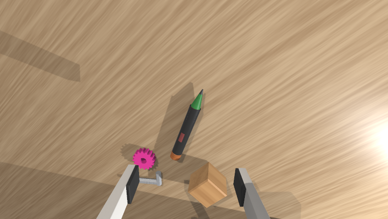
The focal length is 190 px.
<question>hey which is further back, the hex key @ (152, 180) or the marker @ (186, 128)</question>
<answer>the hex key</answer>
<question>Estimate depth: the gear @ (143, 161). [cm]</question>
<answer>21.9 centimetres</answer>
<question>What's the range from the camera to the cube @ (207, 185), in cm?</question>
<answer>19.1 centimetres</answer>
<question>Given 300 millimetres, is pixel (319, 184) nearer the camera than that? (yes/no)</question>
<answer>yes</answer>
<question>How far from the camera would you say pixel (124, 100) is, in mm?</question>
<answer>196 millimetres</answer>
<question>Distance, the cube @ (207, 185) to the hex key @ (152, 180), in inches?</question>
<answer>3.0 inches</answer>
